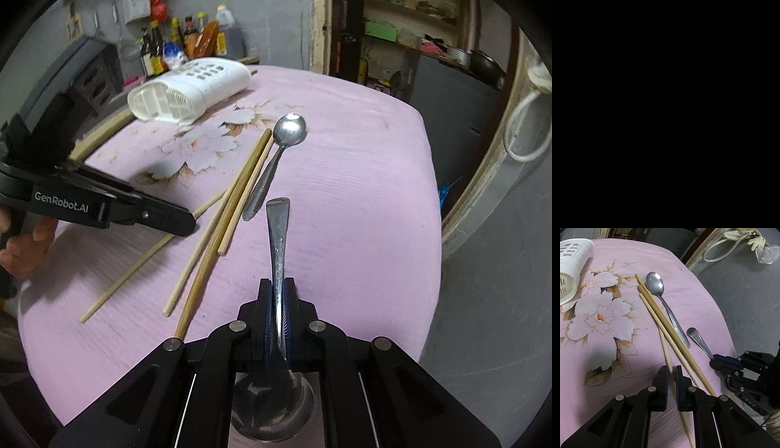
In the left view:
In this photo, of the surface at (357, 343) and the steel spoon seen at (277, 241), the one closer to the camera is the surface at (357, 343).
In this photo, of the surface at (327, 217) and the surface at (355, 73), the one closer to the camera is the surface at (327, 217).
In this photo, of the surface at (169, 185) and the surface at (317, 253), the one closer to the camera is the surface at (317, 253).
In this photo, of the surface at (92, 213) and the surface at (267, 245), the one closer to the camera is the surface at (92, 213).
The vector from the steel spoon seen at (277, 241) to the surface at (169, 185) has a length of 4.7 inches.
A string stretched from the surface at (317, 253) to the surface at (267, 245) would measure 1.3 inches.
